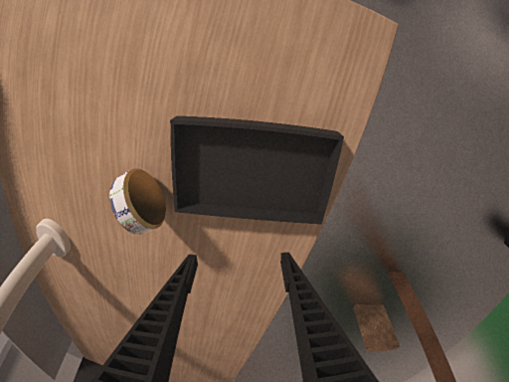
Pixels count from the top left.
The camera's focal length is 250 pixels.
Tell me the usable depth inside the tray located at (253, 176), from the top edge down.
0.02 metres
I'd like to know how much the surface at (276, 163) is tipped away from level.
0 deg
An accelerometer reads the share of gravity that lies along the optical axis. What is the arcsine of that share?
62 deg
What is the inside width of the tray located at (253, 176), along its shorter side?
0.12 metres
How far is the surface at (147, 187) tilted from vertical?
0 deg
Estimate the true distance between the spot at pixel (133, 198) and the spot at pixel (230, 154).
0.13 metres
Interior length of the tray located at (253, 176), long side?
0.20 metres
